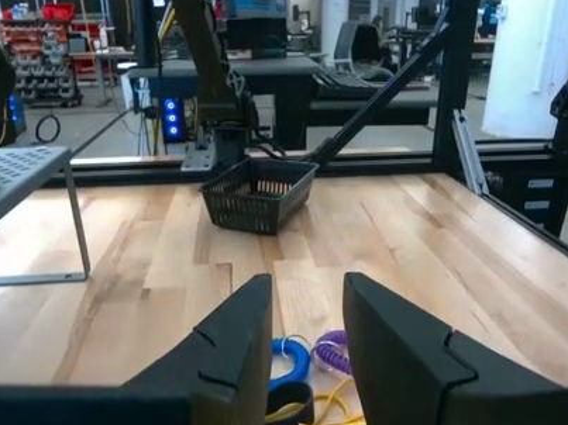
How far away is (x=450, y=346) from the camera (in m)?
0.07

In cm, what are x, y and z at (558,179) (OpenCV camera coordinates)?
(48.0, -5.8, 80.9)

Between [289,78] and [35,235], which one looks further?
[289,78]

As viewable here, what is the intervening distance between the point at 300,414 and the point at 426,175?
0.58m

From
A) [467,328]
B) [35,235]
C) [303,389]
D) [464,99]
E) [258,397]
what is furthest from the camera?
[464,99]

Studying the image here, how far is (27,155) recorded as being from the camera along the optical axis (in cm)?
39.1

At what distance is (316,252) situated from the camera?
1.697 ft

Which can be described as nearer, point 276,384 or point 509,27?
point 276,384

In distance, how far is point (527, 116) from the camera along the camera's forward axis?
12.276ft

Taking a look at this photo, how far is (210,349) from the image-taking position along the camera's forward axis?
0.220 ft

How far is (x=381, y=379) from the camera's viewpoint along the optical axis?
0.272 feet

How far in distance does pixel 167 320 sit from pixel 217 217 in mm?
206

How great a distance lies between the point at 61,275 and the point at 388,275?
337mm

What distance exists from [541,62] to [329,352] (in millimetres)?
3965

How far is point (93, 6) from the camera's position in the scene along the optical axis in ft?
13.17

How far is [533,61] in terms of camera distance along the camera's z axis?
3576 millimetres

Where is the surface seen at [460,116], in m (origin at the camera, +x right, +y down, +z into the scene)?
(0.287, -0.158, 0.753)

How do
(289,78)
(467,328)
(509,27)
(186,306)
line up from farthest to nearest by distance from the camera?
(509,27)
(289,78)
(186,306)
(467,328)

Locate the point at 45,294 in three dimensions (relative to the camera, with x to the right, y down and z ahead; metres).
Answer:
(-0.232, 0.080, 0.434)

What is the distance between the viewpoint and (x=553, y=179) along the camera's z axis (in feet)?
2.65

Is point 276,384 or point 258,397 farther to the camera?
point 276,384

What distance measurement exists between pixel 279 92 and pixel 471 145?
0.52 m

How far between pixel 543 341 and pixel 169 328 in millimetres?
304
